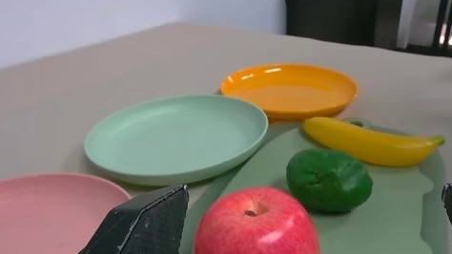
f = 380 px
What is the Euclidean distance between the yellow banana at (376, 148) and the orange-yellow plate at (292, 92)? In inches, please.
8.6 inches
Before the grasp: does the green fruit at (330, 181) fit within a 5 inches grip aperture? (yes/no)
yes
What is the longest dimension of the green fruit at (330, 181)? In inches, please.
2.8 inches
